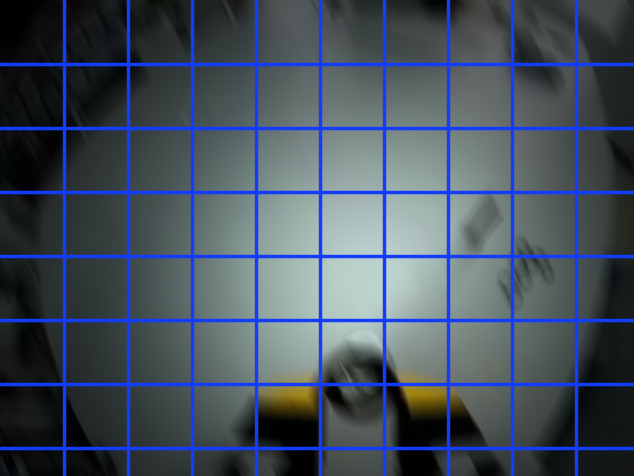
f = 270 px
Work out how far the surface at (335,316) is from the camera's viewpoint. 21.0cm, roughly.
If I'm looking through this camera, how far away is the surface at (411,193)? I'd say 24.8cm.
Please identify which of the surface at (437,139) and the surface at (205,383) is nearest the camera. The surface at (205,383) is closer.
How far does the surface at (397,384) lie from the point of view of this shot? 9.5cm from the camera.
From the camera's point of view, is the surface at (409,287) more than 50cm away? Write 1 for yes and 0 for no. 0
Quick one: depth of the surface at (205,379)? The depth is 20.3cm.
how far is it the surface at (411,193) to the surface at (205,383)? roughly 26.6cm
